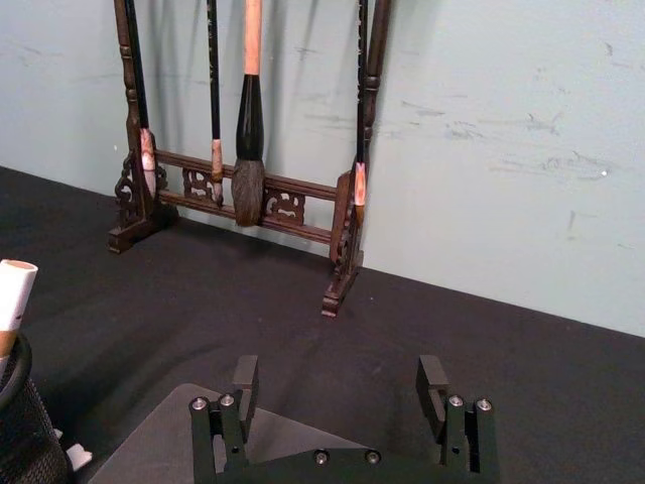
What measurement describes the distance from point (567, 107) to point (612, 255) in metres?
0.136

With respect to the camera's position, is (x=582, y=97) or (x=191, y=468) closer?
(x=191, y=468)

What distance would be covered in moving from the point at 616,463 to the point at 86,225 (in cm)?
56.0

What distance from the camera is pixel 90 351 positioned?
31.1cm

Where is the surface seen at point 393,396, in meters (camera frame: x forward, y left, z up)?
(0.292, -0.054, -0.114)

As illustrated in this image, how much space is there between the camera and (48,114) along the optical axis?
55.4 cm

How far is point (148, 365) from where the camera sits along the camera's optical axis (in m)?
0.303

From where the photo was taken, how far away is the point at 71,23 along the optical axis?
18.73 inches

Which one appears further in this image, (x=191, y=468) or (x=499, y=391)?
(x=499, y=391)

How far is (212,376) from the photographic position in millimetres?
298

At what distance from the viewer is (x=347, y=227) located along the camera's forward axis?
0.356m

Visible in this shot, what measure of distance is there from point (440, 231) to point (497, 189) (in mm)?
66

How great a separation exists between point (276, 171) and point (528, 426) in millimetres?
329

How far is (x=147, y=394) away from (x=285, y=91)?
0.988 feet

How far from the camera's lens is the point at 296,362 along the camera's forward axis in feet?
1.034

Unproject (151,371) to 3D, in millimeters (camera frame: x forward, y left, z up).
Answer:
(298, 127, -98)

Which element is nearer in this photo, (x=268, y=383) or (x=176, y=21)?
(x=268, y=383)

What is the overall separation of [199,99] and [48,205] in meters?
0.264

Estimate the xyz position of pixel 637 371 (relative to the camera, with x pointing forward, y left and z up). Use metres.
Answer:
(0.326, -0.263, -0.107)

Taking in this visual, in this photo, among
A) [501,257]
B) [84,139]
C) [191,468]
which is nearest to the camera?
[191,468]

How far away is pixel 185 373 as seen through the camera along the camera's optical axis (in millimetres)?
298

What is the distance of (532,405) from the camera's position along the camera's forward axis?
291mm

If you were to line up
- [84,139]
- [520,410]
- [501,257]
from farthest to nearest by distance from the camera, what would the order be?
[84,139]
[501,257]
[520,410]
